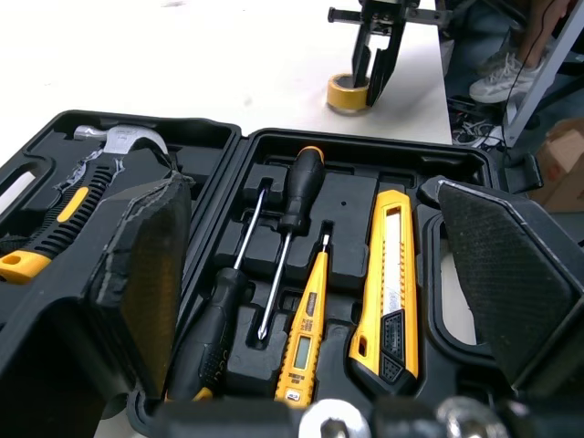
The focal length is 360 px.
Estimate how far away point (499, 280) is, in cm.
7.3
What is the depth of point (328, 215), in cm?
25.0
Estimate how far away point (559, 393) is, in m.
0.06
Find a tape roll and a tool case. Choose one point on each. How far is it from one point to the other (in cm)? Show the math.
Tape roll: at (345, 98), depth ≈ 35.6 cm
Tool case: at (228, 166), depth ≈ 27.9 cm
Offset in the image plane ≈ 13.0 cm
Depth offset = 35.6 - 27.9 = 7.7 cm
Total distance = √(offset in the image plane² + depth offset²) = √(13.0² + 7.7²) = 15.1 cm
